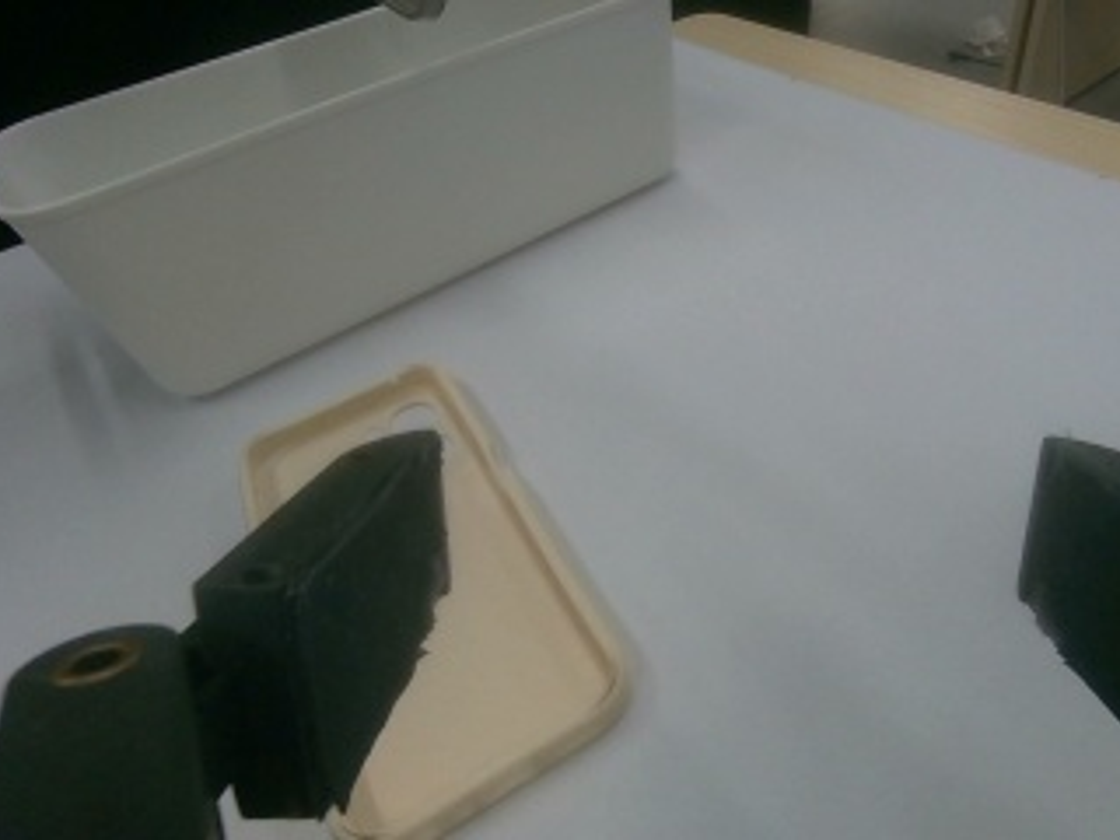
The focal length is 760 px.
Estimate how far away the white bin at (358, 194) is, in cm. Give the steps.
Actual span ~ 25.6 cm
Opposite edges: (60, 276), (671, 72)
Apparent span = sqrt((671 - 60)**2 + (276 - 72)**2) = 644 px
Distance = focal length * actual span / apparent span = 760 * 25.6 / 644 = 30.2 cm
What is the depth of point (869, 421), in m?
0.26
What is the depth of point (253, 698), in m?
0.07
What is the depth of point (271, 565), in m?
0.07
